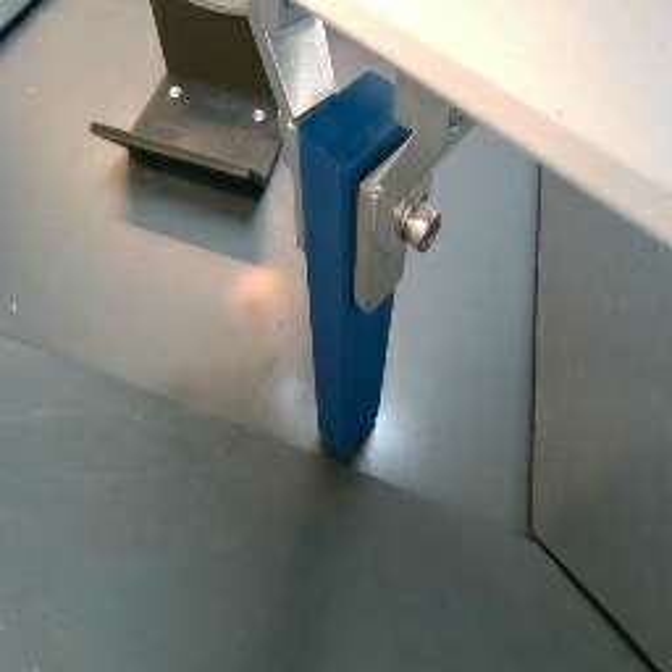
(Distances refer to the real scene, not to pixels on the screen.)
**Question:** Quick check: how far is point (x=245, y=549) from point (x=471, y=150)? A rough figure will do.
**Answer:** 299 mm

**Question:** Please report the distance between the lens and point (x=305, y=539). A rough figure will do.
**Answer:** 172 mm

**Question:** distance from camera to point (x=416, y=59)? A rough figure will do.
**Answer:** 76 mm

